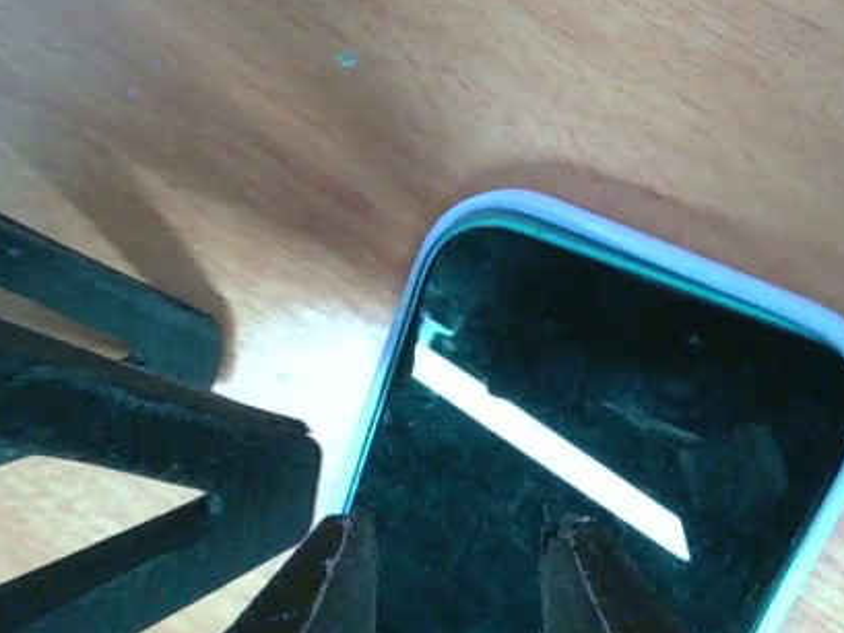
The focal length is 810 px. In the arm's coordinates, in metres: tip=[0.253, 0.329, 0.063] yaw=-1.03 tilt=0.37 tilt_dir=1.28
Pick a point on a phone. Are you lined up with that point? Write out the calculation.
Phone: at (578, 365)
Going straight down, the gripper lands at: (525, 421)
Gap right in the picture ≈ 0.009 m
Gap up in the picture ≈ 0.011 m
Picture right, in the arm's axes = (cos(yaw), sin(yaw)) = (cos(-1.03), sin(-1.03)) = (0.515, -0.857)
Picture up, in the arm's axes = (-sin(yaw), cos(yaw)) = (0.857, 0.515)
Move = gap right × picture right + gap up × picture up = 0.009 × (0.515, -0.857) + 0.011 × (0.857, 0.515) = (0.014, -0.002) m
Goal = tip + move = (0.253, 0.329) + (0.014, -0.002) = (0.267, 0.327) m
Distance to move = √(0.014² + (-0.002)²) = 0.014 m
Lined up (within 0.02 m)? 0.014 < 0.02, so yes
